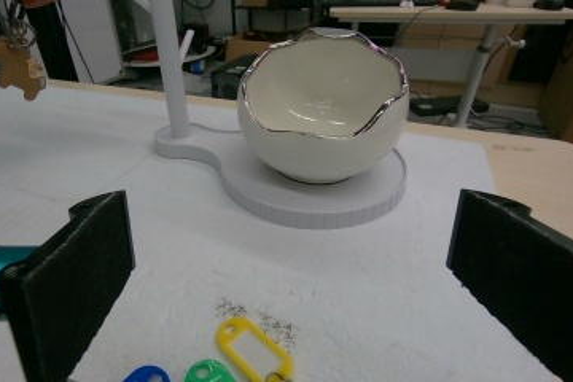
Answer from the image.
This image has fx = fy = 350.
Give me the depth of the white eggshell bowl. (in inches)
12.9

Point to the yellow tag, then give the depth in inches.
column 253, row 347, 7.1 inches

